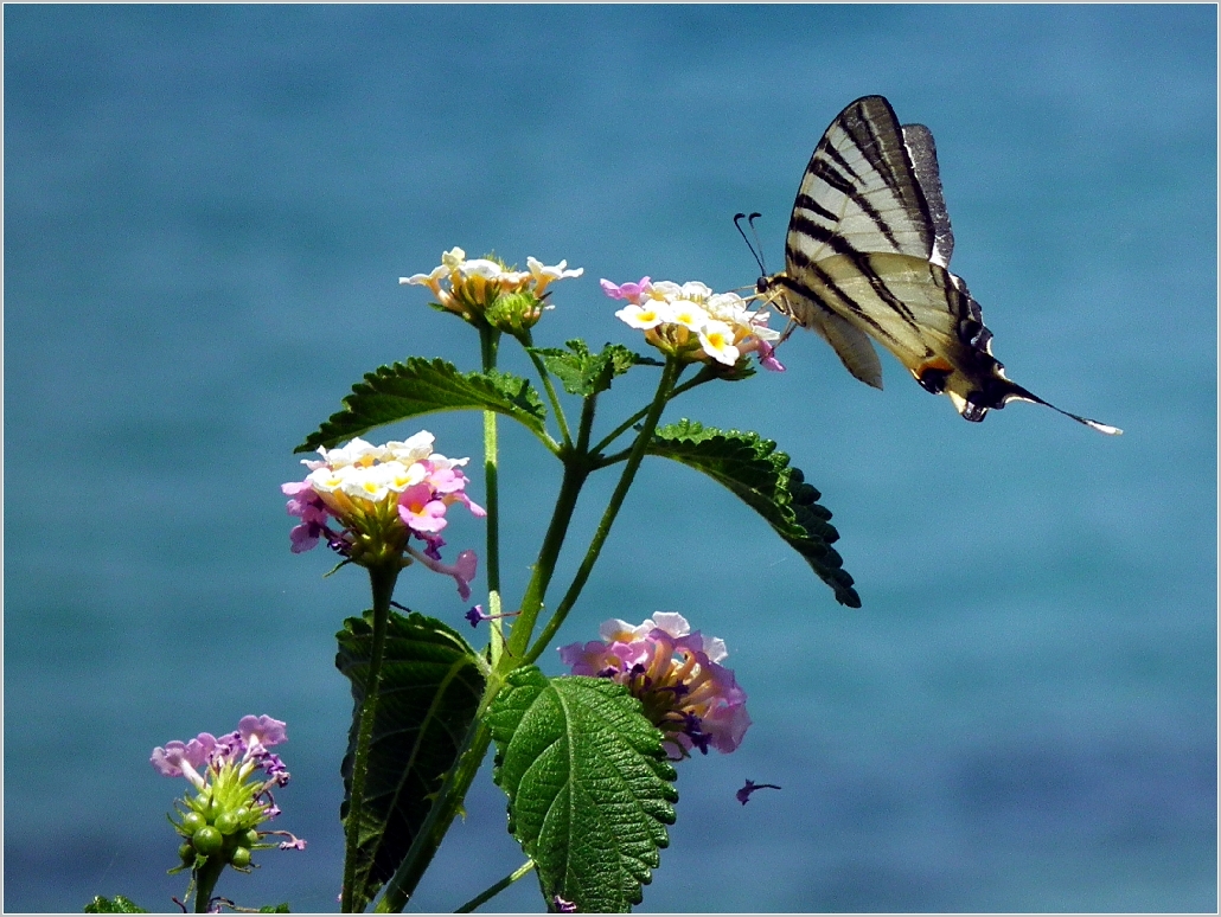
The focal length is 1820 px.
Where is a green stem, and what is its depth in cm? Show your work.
Pixel: (491, 493)
Edge pixels: (488, 327), (493, 665)
Size in the image = √((493 − 488)² + (665 − 327)²) = 338 px
Real size ≈ 5.5 cm
Distance = focal length × real size / size in the image = 1820 × 5.5 / 338 = 29.6 cm
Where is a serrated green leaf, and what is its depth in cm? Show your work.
Pixel: (426, 398)
Edge pixels: (294, 449), (531, 389)
Size in the image = √((531 − 294)² + (449 − 389)²) = 244 px
Real size ≈ 3.8 cm
Distance = focal length × real size / size in the image = 1820 × 3.8 / 244 = 28.3 cm
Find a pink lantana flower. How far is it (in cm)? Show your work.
Pixel: (381, 504)
Edge pixels: (281, 488), (486, 513)
Size in the image = √((486 − 281)² + (513 − 488)²) = 207 px
Real size ≈ 3.0 cm
Distance = focal length × real size / size in the image = 1820 × 3.0 / 207 = 26.4 cm
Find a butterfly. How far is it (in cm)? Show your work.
Pixel: (889, 264)
Edge pixels: (823, 135), (970, 417)
Size in the image = √((970 − 823)² + (417 − 135)²) = 318 px
Real size ≈ 5.9 cm
Distance = focal length × real size / size in the image = 1820 × 5.9 / 318 = 33.8 cm
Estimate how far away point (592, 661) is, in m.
0.293
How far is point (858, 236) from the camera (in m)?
0.339
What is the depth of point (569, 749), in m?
0.256
